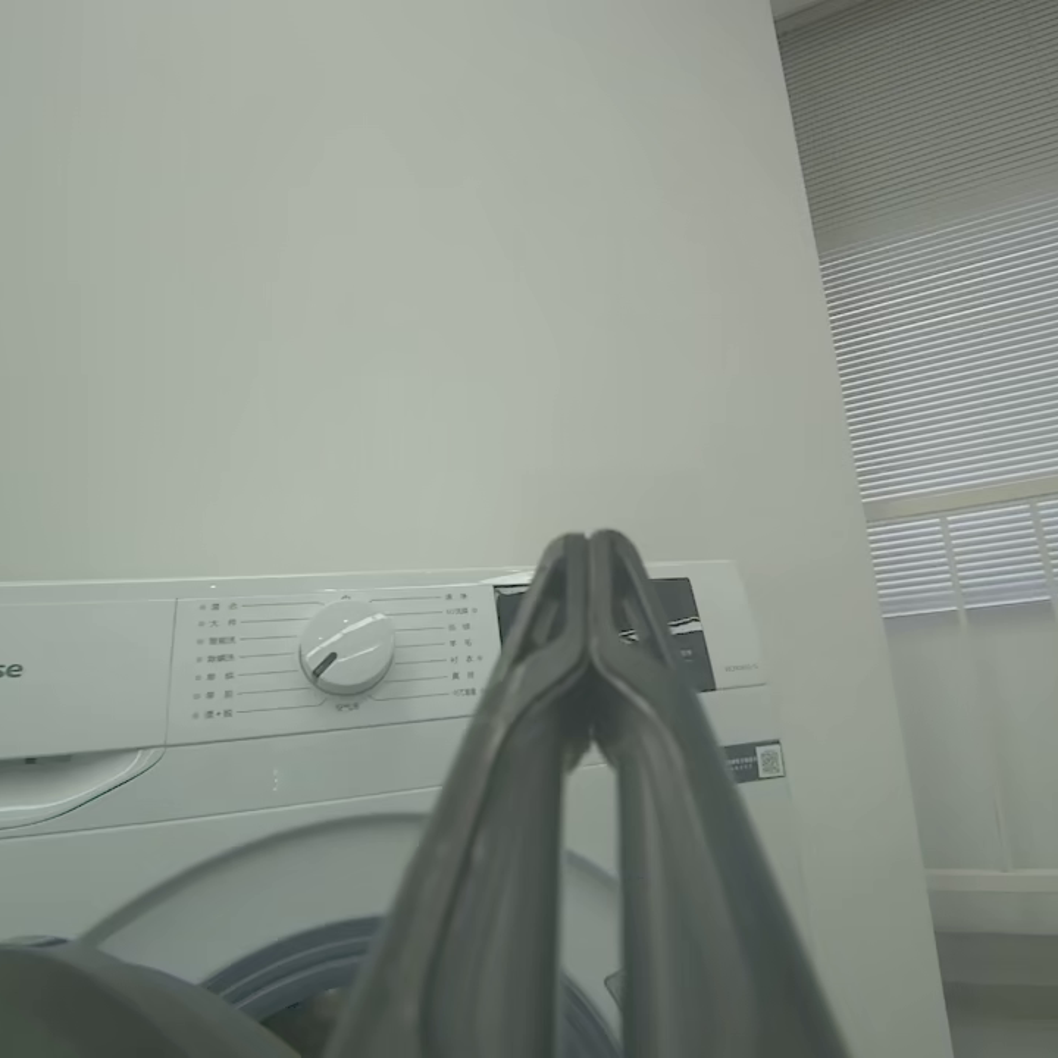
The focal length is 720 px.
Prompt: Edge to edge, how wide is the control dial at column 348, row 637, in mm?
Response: The control dial at column 348, row 637 is approximately 57 mm in width.

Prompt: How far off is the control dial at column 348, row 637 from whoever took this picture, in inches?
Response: The control dial at column 348, row 637 sits 17.9 in from the camera.

